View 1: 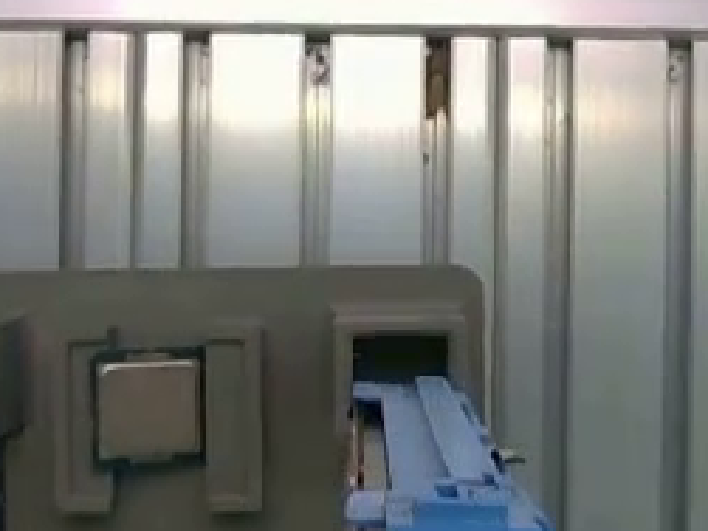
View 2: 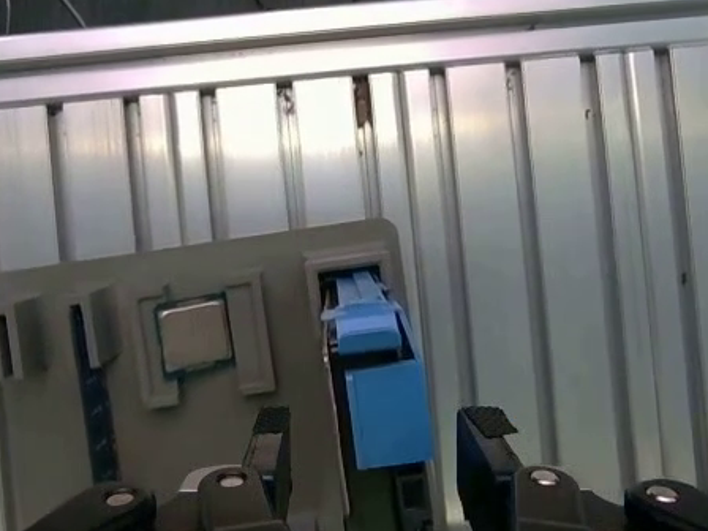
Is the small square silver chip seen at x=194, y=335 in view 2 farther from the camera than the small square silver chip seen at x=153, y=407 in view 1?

no

